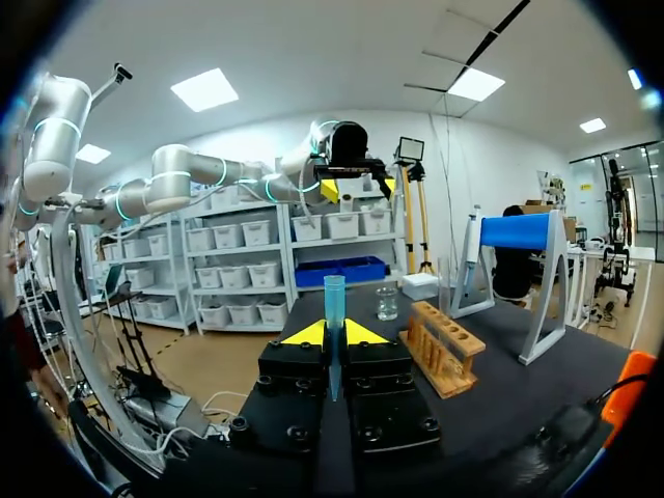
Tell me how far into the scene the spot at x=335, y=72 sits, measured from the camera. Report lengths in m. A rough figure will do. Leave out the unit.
1.71
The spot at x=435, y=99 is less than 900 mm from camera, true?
No.
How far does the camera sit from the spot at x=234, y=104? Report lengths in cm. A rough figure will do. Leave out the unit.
200
